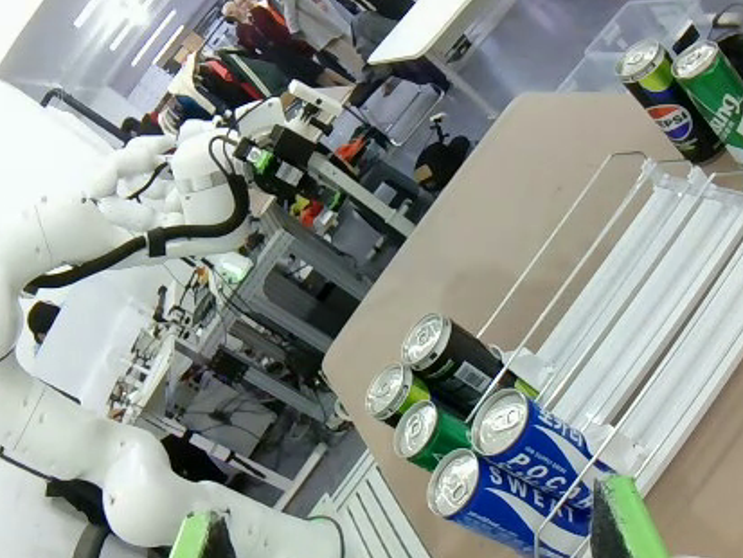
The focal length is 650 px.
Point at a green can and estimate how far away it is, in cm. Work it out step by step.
Location: (427, 434)
Edges: (415, 464), (447, 412)
Apparent size = √((447 − 415)² + (464 − 412)²) = 61 px
Physical size ≈ 4.9 cm
Depth = focal length × physical size / apparent size = 650 × 4.9 / 61 = 52.2 cm
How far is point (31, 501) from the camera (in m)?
2.862
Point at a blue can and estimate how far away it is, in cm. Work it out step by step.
Location: (519, 438)
Edges: (521, 480), (558, 418)
Apparent size = √((558 − 521)² + (480 − 418)²) = 72 px
Physical size ≈ 5.1 cm
Depth = focal length × physical size / apparent size = 650 × 5.1 / 72 = 46.0 cm
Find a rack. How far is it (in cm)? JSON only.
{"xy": [698, 254], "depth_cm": 58.1}
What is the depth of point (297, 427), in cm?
325.9
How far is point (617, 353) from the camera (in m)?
0.594
